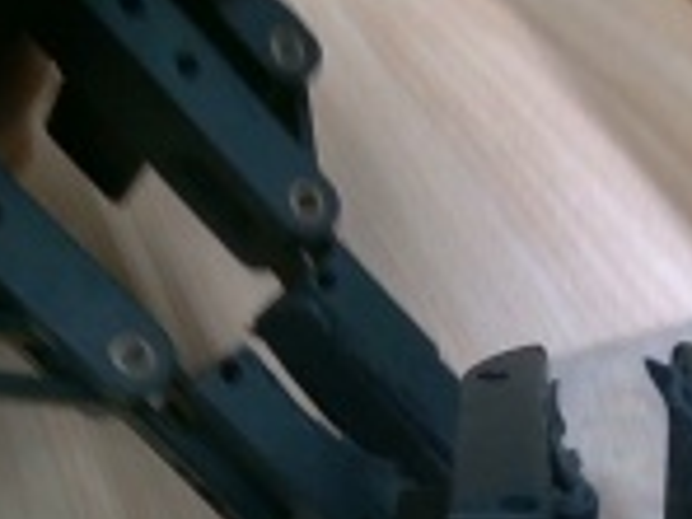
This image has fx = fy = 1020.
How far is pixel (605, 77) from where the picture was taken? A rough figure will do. Maybe 227 millimeters.
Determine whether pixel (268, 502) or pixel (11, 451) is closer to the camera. It looks like pixel (268, 502) is nearer.
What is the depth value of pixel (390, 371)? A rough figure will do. Approximately 144 millimeters.
